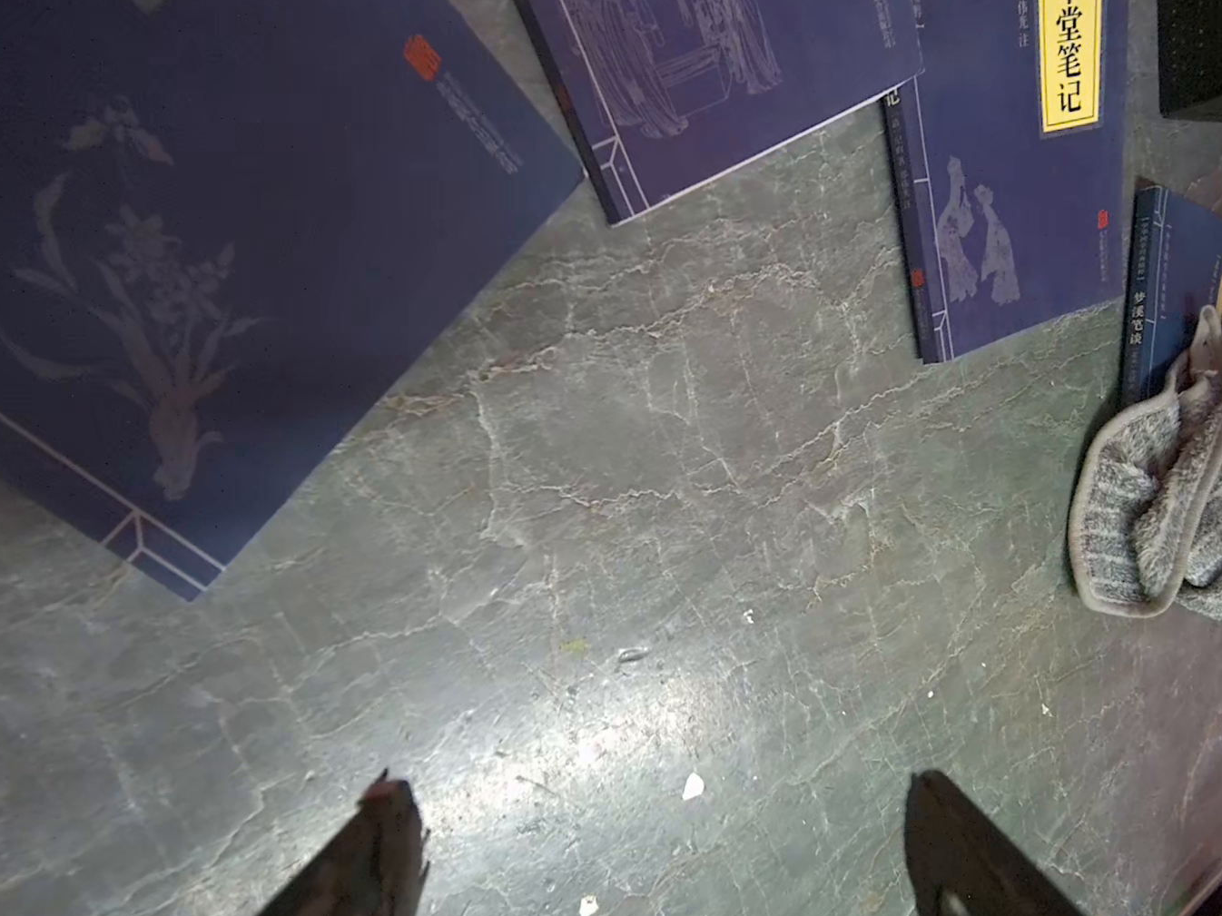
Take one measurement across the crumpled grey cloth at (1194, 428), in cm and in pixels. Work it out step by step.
Actual size ≈ 17.3 cm
Opposite edges: (1147, 617), (1221, 322)
Apparent size = sqrt((1221 - 1147)^2 + (617 - 322)^2) = 304 px
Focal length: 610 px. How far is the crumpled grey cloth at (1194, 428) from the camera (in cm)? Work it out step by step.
Depth = focal length * actual size / apparent size = 610 * 17.3 / 304 = 34.7 cm
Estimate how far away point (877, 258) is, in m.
0.248
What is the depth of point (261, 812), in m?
0.156
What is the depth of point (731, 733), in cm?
22.5
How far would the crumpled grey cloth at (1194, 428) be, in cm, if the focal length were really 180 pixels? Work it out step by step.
Depth = focal length * actual size / apparent size = 180 * 17.3 / 304 = 10.2 cm
